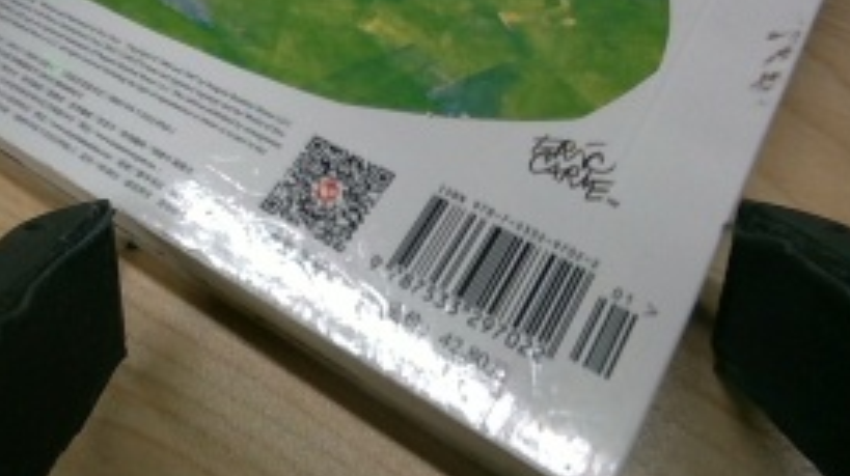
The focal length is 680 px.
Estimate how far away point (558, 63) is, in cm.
10.0
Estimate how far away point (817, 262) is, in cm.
6.8
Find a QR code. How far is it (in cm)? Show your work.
Location: (322, 197)
Endpoints: (306, 229), (348, 153)
Apparent size = sqrt((348 - 306)^2 + (229 - 153)^2) = 87 px
True size: about 1.2 cm
Distance = focal length * true size / apparent size = 680 * 1.2 / 87 = 9.4 cm
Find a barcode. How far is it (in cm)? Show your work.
Location: (512, 281)
Endpoints: (406, 234), (574, 316)
Apparent size = sqrt((574 - 406)^2 + (316 - 234)^2) = 187 px
True size: about 2.1 cm
Distance = focal length * true size / apparent size = 680 * 2.1 / 187 = 7.6 cm
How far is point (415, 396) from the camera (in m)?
0.08
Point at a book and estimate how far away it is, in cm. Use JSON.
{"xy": [396, 45], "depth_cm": 10.9}
